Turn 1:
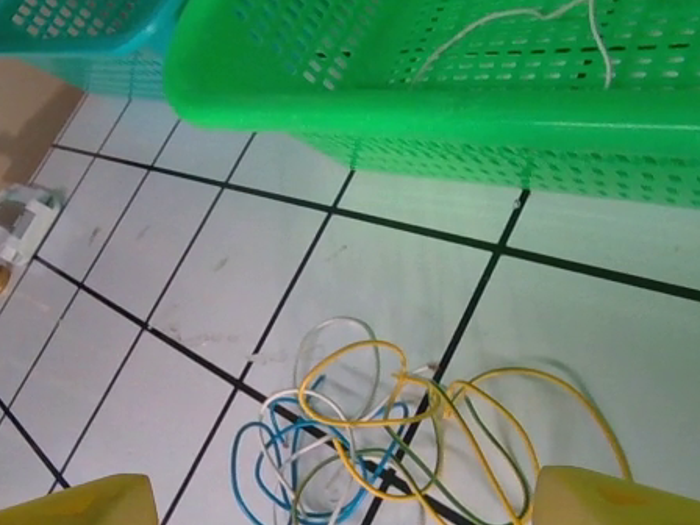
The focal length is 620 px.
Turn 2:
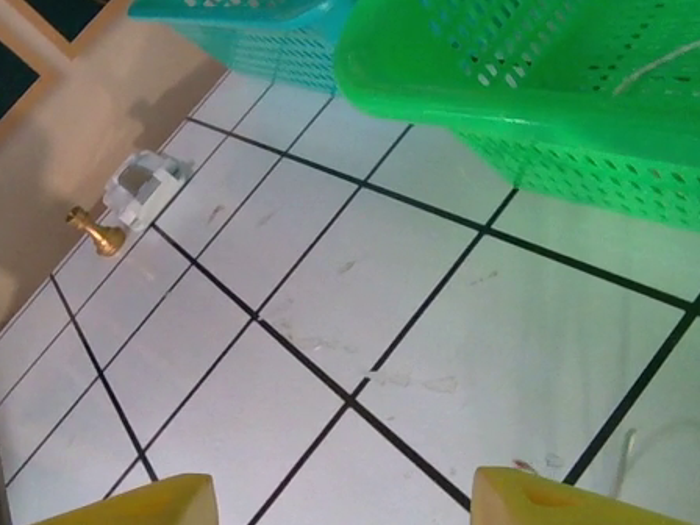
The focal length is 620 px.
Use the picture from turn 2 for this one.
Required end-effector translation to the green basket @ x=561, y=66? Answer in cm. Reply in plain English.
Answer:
11.2 cm to the right, 3.0 cm up and 24.9 cm forward, relative to the hand.
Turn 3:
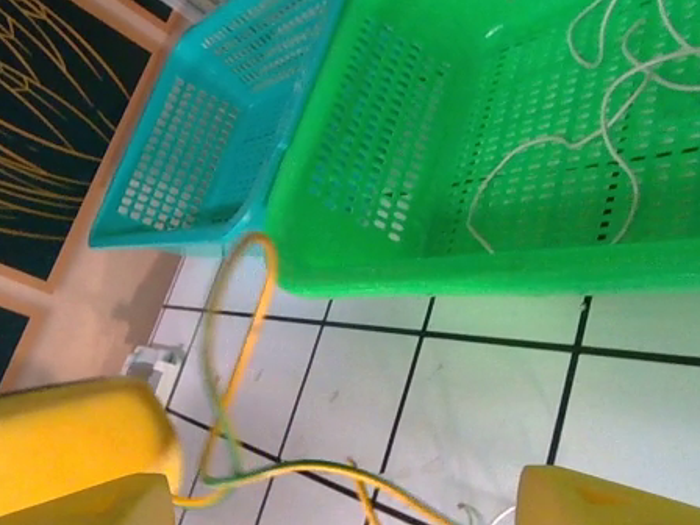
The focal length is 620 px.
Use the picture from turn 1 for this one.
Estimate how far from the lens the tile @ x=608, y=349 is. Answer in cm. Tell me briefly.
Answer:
Depth: 20.7 cm.
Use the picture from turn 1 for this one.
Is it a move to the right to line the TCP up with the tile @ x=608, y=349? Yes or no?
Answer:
yes
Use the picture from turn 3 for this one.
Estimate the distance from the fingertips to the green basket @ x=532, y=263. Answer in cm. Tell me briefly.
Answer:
Roughly 12.9 cm.
